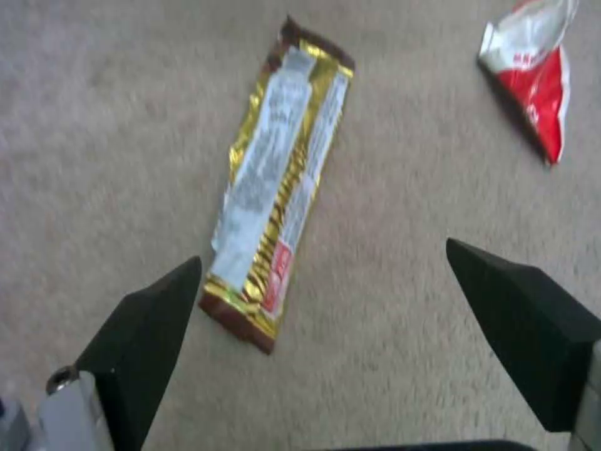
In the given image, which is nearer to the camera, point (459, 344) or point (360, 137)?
point (459, 344)

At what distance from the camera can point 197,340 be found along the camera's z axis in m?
0.179

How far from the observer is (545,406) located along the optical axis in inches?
3.19

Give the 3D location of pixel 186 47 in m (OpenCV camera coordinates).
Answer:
(-0.092, -0.106, 0.247)

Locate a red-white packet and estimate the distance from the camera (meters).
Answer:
[538, 94], 0.303 meters

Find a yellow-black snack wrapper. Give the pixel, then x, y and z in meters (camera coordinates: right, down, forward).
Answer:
[281,187], at (-0.013, -0.017, 0.206)

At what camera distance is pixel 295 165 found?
0.217m

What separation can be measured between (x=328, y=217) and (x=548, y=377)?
158mm

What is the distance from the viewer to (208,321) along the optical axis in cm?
18.4

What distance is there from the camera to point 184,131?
8.72 inches

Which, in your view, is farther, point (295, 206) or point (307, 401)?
point (295, 206)

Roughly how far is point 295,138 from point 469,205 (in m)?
0.160

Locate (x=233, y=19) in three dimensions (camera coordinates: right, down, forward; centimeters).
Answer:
(-6.0, -13.5, 27.0)

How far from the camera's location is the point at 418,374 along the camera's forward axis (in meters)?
0.205

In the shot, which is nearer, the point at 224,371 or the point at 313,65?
the point at 224,371

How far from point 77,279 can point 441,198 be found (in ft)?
0.868

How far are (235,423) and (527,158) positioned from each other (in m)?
0.327

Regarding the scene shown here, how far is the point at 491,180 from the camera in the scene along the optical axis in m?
0.284

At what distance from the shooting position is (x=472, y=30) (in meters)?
0.360
